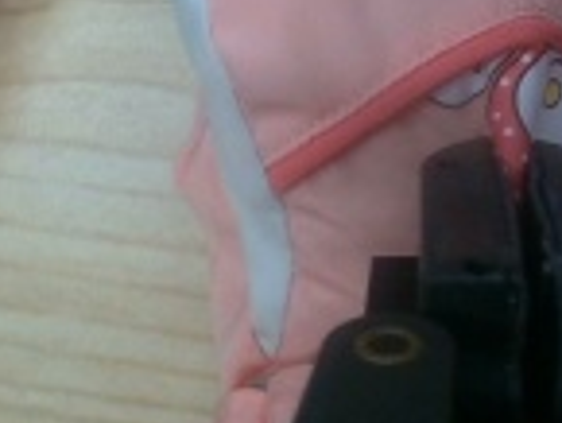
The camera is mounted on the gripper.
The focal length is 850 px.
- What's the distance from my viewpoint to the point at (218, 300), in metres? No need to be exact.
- It's about 0.12 metres away.
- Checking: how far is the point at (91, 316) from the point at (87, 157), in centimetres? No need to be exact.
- Close to 3 centimetres.
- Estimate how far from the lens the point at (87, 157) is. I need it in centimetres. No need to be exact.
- 16 centimetres from the camera.
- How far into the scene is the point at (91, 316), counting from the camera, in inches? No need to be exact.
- Estimated at 6 inches.
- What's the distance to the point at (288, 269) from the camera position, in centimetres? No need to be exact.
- Around 10 centimetres.
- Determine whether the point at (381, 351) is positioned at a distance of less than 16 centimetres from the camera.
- Yes.
